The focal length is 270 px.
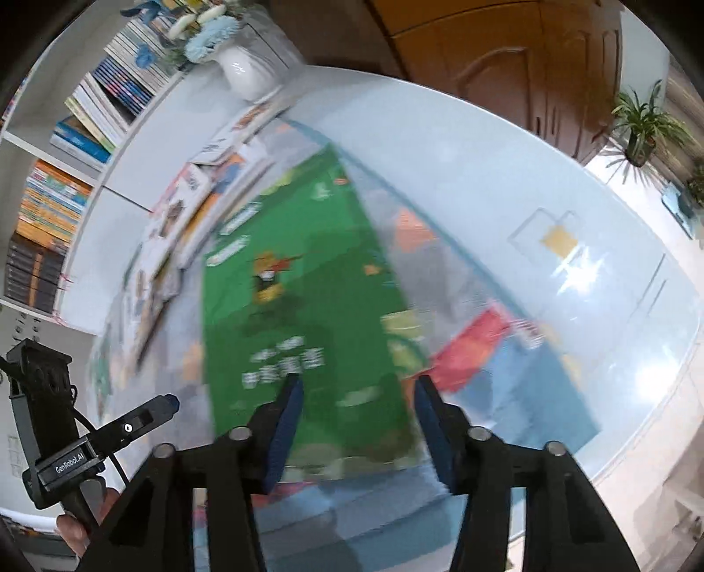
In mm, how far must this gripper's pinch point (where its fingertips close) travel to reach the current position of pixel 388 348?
36

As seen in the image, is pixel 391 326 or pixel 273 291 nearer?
pixel 391 326

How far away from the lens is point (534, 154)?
15.6 cm

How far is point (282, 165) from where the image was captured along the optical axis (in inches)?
10.43

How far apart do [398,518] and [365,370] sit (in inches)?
3.97

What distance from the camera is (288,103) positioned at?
322mm

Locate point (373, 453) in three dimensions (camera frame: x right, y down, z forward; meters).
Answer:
(0.011, 0.082, 0.142)

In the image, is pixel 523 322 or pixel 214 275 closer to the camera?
pixel 523 322

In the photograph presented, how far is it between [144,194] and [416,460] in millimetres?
721

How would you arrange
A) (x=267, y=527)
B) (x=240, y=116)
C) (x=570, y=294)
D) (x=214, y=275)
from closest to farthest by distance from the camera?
(x=570, y=294), (x=267, y=527), (x=214, y=275), (x=240, y=116)

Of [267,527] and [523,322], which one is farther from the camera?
[267,527]

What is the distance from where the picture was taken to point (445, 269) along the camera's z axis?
161 mm

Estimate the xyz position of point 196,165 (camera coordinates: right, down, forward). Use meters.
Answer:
(-0.276, -0.256, 0.370)

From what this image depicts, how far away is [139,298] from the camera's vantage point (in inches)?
12.21

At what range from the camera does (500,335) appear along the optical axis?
0.137 meters

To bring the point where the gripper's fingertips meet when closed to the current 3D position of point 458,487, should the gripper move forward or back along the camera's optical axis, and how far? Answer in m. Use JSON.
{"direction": "back", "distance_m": 0.068}

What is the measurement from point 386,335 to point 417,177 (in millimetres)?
129

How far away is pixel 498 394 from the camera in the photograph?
0.129m

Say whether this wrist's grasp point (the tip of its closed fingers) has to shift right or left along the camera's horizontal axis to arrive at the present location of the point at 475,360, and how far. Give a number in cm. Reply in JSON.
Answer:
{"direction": "right", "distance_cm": 6.6}

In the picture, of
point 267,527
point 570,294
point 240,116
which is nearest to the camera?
point 570,294

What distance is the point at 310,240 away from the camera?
204mm

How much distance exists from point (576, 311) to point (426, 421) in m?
0.117

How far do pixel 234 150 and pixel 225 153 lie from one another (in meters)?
0.018

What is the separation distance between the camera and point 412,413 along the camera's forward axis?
14.0 cm

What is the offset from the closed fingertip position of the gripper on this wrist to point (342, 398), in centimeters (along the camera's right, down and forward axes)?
(-0.8, 1.6, 2.9)

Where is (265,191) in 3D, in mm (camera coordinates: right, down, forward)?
(-92, -125, 255)

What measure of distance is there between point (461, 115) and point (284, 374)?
276 mm
